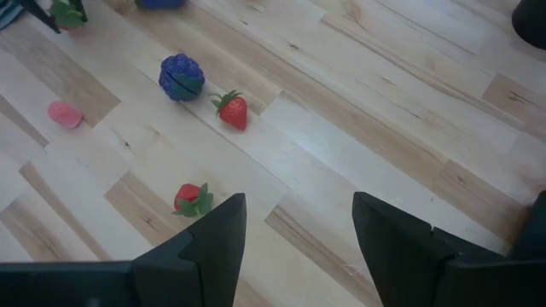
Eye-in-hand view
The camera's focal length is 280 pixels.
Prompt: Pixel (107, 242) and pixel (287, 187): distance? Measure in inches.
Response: They're about 7.7 inches apart.

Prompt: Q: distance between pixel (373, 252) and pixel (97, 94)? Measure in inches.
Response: Around 14.7 inches.

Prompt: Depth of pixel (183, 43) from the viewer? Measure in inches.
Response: Somewhere near 14.4 inches.

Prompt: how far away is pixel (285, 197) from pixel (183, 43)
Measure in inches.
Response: roughly 9.6 inches

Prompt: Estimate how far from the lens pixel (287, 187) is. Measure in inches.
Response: Approximately 11.8 inches.

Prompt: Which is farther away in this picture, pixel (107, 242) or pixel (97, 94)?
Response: Looks like pixel (97, 94).

